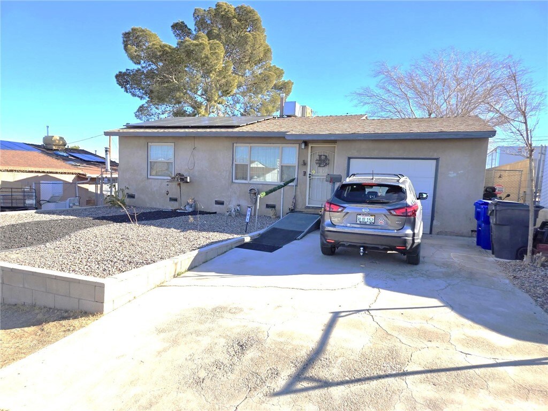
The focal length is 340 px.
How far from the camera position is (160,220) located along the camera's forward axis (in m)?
10.0

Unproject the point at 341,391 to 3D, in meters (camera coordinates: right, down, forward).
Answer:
(0.53, 1.47, 2.67)

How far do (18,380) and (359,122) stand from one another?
36.9 ft

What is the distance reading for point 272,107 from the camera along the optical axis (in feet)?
82.8

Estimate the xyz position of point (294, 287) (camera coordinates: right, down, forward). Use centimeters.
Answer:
(30, 123, 507)

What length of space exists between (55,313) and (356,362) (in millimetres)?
3837

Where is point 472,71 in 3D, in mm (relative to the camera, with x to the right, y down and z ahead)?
(12151, -8183, 20672)

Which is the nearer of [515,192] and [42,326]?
[42,326]

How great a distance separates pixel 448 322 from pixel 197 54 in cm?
2051

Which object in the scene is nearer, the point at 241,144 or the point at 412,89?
the point at 241,144

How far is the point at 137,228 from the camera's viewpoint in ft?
28.1

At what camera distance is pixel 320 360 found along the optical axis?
3096 millimetres

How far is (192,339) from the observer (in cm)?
356

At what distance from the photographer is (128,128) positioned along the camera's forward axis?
44.5ft

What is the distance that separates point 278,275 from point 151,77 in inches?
817

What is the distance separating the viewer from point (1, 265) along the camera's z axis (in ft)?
16.3

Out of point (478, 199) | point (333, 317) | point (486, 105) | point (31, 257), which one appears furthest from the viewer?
point (486, 105)

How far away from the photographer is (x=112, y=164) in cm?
2594

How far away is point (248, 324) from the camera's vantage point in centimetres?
386

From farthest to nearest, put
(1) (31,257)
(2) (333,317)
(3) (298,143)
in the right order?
(3) (298,143) → (1) (31,257) → (2) (333,317)

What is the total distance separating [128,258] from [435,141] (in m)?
8.21

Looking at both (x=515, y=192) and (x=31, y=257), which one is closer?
(x=31, y=257)

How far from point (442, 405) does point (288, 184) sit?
8.95m
